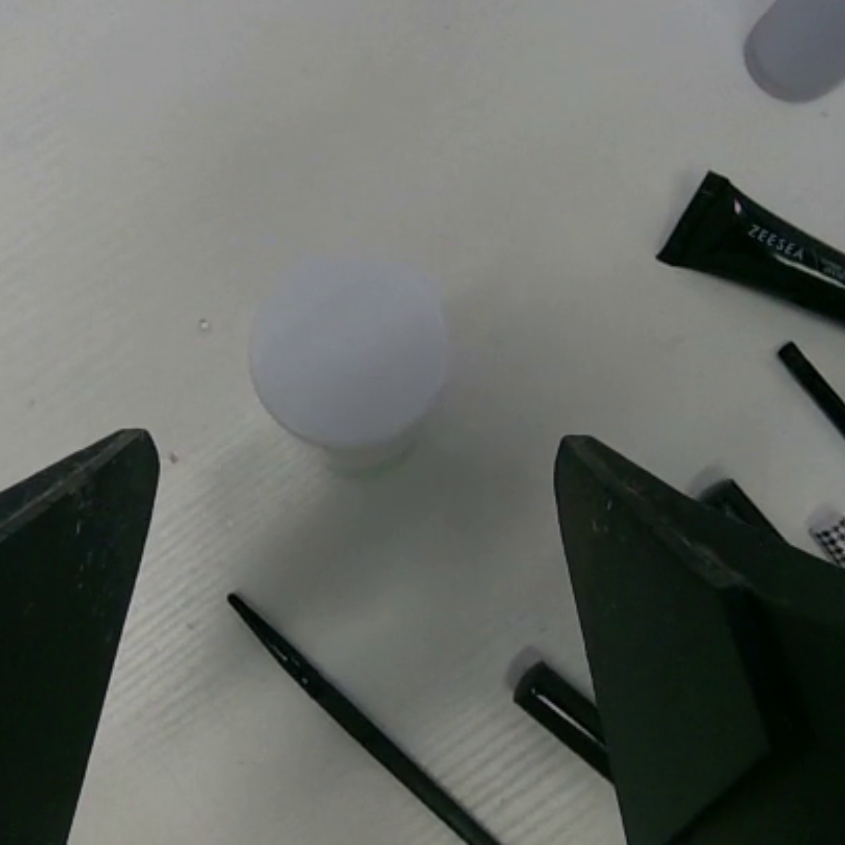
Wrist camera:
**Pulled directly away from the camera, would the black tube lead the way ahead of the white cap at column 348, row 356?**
yes

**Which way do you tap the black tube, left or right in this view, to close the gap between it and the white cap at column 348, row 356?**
left

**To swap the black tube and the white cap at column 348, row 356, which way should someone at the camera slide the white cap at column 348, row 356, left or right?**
right

